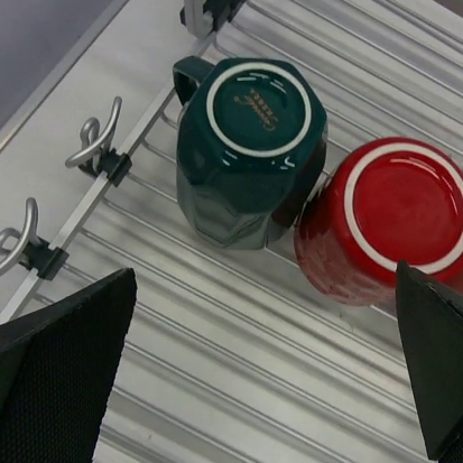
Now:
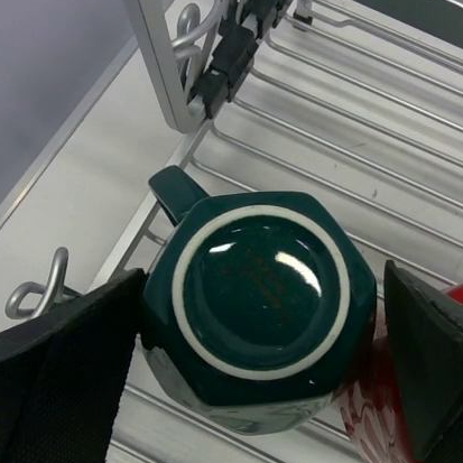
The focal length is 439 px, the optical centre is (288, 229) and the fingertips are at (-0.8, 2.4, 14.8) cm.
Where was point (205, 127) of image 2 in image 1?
[211, 38]
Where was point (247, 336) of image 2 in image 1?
[249, 134]
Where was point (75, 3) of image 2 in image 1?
out of view
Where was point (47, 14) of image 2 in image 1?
out of view
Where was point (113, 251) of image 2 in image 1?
[133, 130]
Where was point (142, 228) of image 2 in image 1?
[158, 111]
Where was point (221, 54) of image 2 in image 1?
out of view
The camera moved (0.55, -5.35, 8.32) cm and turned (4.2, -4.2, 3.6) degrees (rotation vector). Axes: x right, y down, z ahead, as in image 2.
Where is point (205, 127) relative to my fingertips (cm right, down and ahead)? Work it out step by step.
In image 1: (211, 38)
Lens distortion: small
With the camera's turn undone = (211, 38) rotated by (-4.2, 4.2, -3.6) degrees = (235, 81)
Parallax in y = 81 - 127 = -46 px
Pixels from centre = 81 - 229 = -148 px
Depth = (focal length * move down - pixels from centre * move ahead) / parallax = (439 * (-5.35) - (-148) * 8.32) / (-46) = (-2348.65 - (-1231.36)) / (-46) = -1117.29 / (-46) = 24.3 cm
Right of the camera = (x - centre x) * depth / focal length = (205 - 288) * 24.3 / 439 = -4.6 cm
Down from the camera = (y - centre y) * depth / focal length = (127 - 229) * 24.3 / 439 = -5.6 cm
Offset = (right, down, depth) - fingertips = (-4.6, -5.6, 24.3) - (-0.8, 2.4, 14.8) = (-3.8, -8.0, 9.5) cm
Between the fingers? no
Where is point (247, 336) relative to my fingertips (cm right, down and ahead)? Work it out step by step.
In image 1: (249, 134)
Lens distortion: small
With the camera's turn undone = (249, 134) rotated by (-4.2, 4.2, -3.6) degrees = (277, 169)
Parallax in y = 169 - 336 = -167 px
Pixels from centre = 169 - 229 = -60 px
Depth = (focal length * move down - pixels from centre * move ahead) / parallax = (439 * (-5.35) - (-60) * 8.32) / (-167) = (-2348.65 - (-499.2)) / (-167) = -1849.45 / (-167) = 11.1 cm
Right of the camera = (x - centre x) * depth / focal length = (247 - 288) * 11.1 / 439 = -1.0 cm
Down from the camera = (y - centre y) * depth / focal length = (336 - 229) * 11.1 / 439 = 2.7 cm
Offset = (right, down, depth) - fingertips = (-1.0, 2.7, 11.1) - (-0.8, 2.4, 14.8) = (-0.2, 0.3, -3.7) cm
Between the fingers? no
